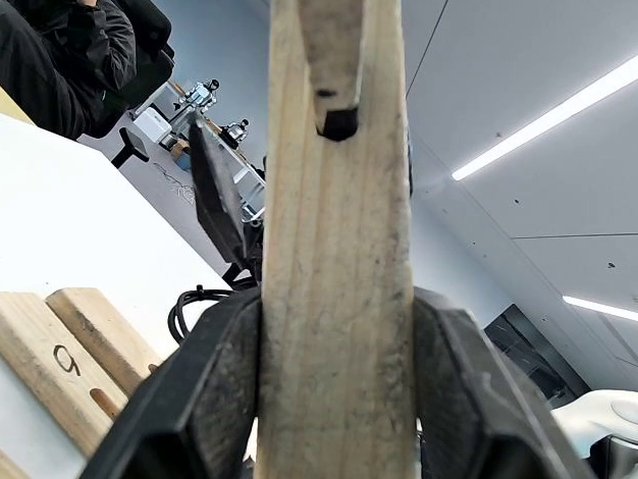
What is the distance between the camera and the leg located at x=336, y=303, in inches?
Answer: Its depth is about 3.1 in.
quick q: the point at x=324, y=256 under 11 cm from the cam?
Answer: Yes
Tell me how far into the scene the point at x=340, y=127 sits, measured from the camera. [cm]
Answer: Maybe 8.3 cm.
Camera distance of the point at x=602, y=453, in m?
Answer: The depth is 0.217 m.
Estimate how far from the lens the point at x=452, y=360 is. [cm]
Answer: Roughly 5.7 cm from the viewpoint.
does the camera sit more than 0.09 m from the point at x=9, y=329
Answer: Yes
